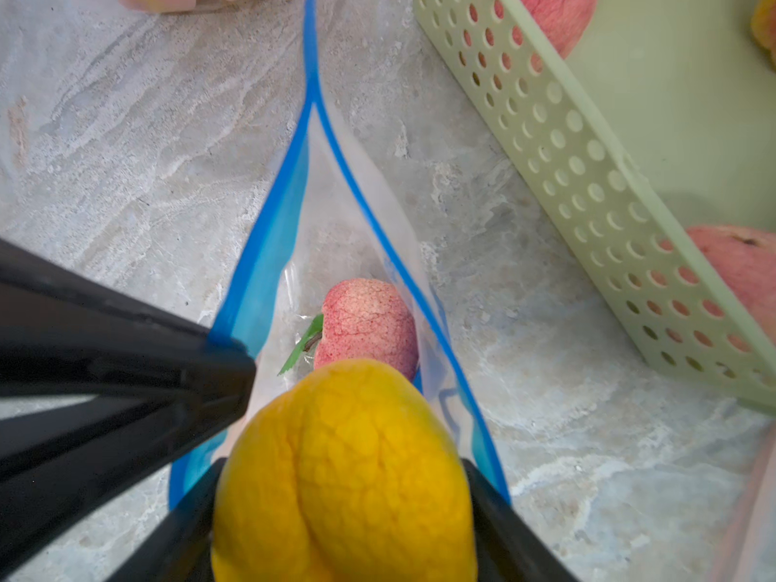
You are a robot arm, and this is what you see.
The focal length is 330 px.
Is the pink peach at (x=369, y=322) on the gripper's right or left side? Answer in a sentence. I'd say right.
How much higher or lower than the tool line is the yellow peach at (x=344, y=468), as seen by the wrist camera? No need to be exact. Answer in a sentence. You need 3 cm up.
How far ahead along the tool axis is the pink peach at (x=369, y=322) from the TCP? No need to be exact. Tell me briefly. Roughly 8 cm ahead of the tips.
